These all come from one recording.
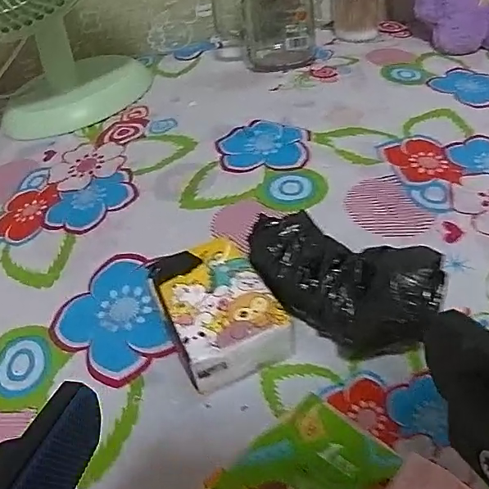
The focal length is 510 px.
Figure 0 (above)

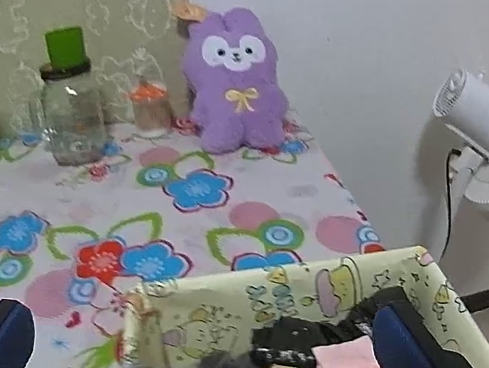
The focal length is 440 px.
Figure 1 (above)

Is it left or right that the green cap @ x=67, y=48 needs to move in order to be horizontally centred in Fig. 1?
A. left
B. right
B.

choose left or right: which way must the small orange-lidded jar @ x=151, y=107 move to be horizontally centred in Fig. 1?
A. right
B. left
A.

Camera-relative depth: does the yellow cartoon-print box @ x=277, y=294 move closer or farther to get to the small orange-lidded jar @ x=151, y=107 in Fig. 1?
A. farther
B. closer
A.

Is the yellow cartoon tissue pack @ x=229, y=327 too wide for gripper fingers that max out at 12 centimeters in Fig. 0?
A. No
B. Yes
A.

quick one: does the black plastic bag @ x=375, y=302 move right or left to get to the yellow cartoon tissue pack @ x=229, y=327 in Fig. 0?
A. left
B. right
A.

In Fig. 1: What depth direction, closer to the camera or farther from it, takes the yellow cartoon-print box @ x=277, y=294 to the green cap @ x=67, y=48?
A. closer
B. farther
B.

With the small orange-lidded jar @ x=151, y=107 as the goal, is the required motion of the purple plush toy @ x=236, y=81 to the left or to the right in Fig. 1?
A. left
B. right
A.

